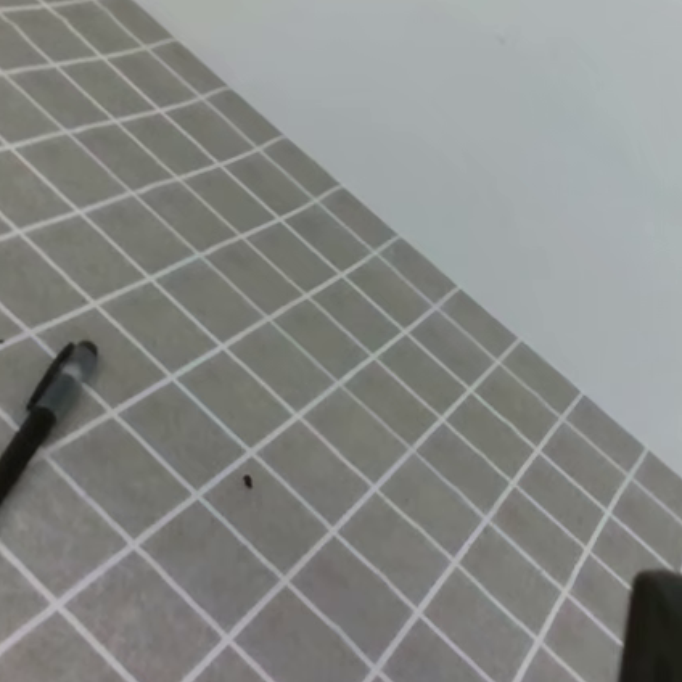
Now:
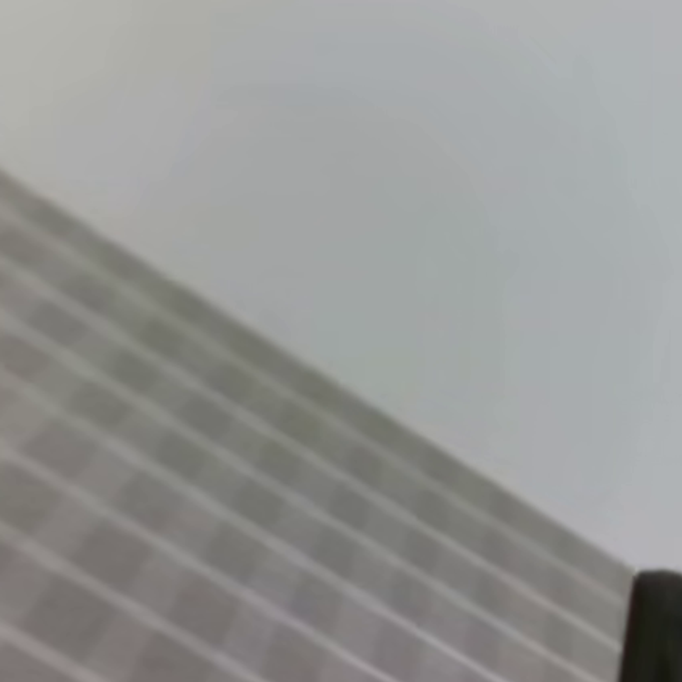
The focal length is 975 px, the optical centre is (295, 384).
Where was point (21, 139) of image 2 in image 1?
[410, 185]
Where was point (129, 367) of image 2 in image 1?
[480, 420]
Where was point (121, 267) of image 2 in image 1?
[480, 319]
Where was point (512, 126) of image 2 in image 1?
out of view
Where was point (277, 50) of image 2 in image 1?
out of view
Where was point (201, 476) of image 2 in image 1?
[540, 544]
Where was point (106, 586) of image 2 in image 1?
[446, 634]
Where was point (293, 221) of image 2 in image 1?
[672, 300]
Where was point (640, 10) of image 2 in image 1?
out of view
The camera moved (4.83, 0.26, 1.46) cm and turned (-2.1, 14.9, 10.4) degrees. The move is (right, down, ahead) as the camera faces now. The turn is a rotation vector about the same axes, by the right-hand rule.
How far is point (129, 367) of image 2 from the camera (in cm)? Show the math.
In image 1: (480, 420)
Lens distortion: small
With the camera's turn undone = (480, 420) rotated by (2.1, -14.9, -10.4) degrees = (226, 373)
Disparity in x = 226 - 129 = 97 px
Pixels from centre = 226 - 295 = -69 px
Depth = (focal length · move right - pixels from centre · move ahead) / disparity = (975 · 4.83 - (-69) · 1.46) / 97 = (4709.25 - (-100.74)) / 97 = 4809.99 / 97 = 49.6 cm
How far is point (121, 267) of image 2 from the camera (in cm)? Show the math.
In image 1: (480, 319)
Lens distortion: small
With the camera's turn undone = (480, 319) rotated by (2.1, -14.9, -10.4) degrees = (208, 275)
Disparity in x = 208 - 121 = 87 px
Pixels from centre = 208 - 295 = -87 px
Depth = (focal length · move right - pixels from centre · move ahead) / disparity = (975 · 4.83 - (-87) · 1.46) / 87 = (4709.25 - (-127.02)) / 87 = 4836.27 / 87 = 55.6 cm
